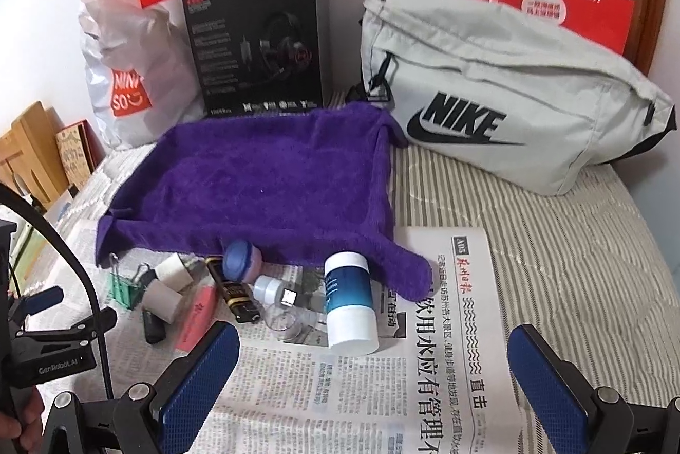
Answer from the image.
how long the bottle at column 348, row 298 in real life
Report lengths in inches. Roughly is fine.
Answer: About 3 in, I think.
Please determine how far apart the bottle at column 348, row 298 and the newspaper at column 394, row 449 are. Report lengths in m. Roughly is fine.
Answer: 0.11 m or so.
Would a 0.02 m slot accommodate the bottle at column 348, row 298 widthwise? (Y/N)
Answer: N.
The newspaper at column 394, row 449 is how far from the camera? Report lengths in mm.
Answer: It's about 173 mm away.
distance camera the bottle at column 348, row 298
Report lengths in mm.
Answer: It's about 222 mm away.
